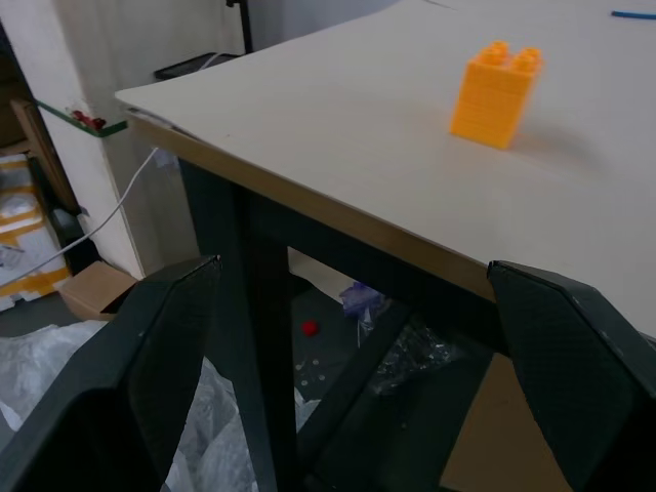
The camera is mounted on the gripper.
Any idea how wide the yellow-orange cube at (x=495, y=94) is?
About 3.4 centimeters
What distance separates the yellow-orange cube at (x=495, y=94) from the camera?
About 20.8 centimeters
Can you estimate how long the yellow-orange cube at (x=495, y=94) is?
About 5.2 centimeters
